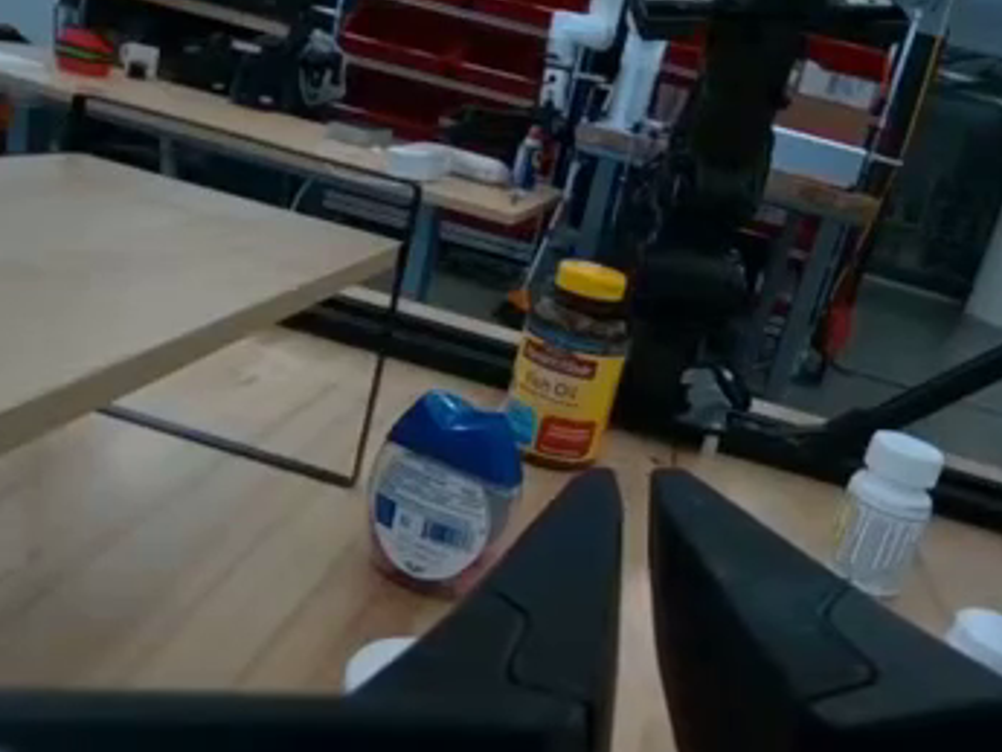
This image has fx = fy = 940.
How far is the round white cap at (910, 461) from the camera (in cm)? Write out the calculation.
Real size ≈ 4.1 cm
Edges: (870, 448), (939, 471)
Size in the image = √((939 - 870)² + (471 - 448)²) = 73 px
Distance from the camera = focal length · real size / size in the image = 940 · 4.1 / 73 = 52.8 cm
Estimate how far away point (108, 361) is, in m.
0.26
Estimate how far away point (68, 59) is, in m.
2.73
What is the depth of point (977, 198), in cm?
519.4
